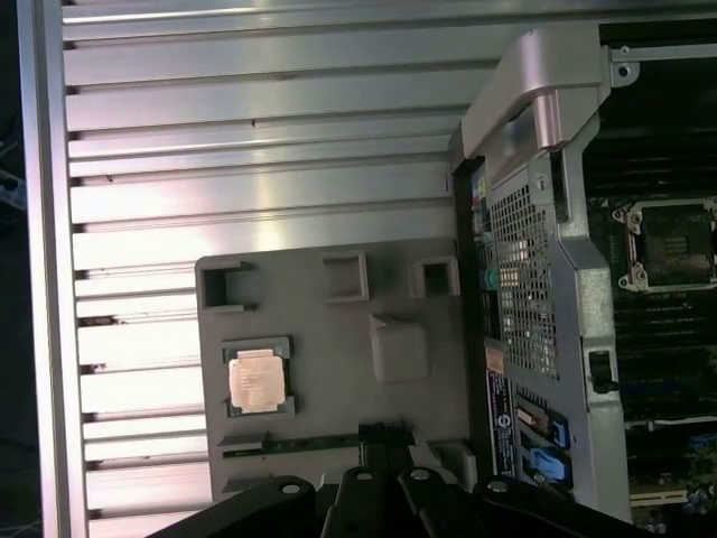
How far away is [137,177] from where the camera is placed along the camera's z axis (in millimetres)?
376

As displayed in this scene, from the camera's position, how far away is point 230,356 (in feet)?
1.157

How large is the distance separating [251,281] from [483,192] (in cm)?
19.8

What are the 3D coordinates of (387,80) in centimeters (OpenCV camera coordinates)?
(2.5, -16.8, 38.2)

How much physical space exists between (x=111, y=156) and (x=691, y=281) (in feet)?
1.636

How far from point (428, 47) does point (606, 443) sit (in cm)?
33.3

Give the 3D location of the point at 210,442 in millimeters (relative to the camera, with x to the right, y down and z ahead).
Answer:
(-121, 137, 360)

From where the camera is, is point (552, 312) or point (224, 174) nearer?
point (552, 312)

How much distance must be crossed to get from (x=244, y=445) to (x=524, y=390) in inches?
8.25

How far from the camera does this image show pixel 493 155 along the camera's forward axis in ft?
1.007

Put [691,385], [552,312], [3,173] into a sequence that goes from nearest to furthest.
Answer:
[552,312], [691,385], [3,173]

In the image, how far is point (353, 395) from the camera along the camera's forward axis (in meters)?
0.365

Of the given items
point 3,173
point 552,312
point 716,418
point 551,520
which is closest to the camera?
point 551,520

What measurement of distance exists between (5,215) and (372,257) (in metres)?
1.215

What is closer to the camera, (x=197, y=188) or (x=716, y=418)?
(x=716, y=418)

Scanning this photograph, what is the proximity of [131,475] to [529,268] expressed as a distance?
0.352 metres

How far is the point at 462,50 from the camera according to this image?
1.257 ft

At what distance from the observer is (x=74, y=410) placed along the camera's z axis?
0.364m

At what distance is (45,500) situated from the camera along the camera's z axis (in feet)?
1.182

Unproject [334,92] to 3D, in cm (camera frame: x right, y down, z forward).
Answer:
(-2.1, -15.7, 38.1)

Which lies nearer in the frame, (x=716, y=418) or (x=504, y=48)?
(x=716, y=418)

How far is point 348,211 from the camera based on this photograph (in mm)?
377

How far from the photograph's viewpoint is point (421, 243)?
372 mm
